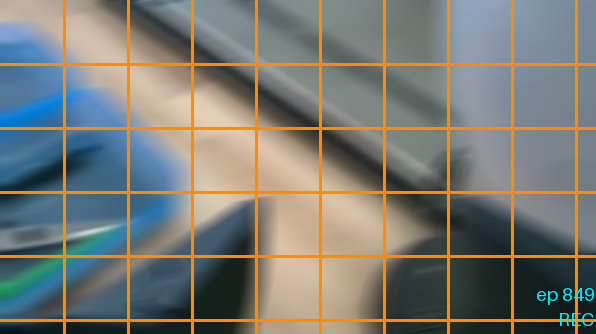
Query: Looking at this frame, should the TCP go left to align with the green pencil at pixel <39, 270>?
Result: yes
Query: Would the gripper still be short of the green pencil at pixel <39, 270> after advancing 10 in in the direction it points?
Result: no
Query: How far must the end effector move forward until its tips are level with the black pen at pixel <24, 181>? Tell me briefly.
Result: Approximately 8.5 in.
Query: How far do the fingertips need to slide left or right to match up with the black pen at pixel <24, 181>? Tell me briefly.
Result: Approximately 9.5 in left.
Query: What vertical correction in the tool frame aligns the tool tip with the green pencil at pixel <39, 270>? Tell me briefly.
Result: Looks like 4.8 in down.
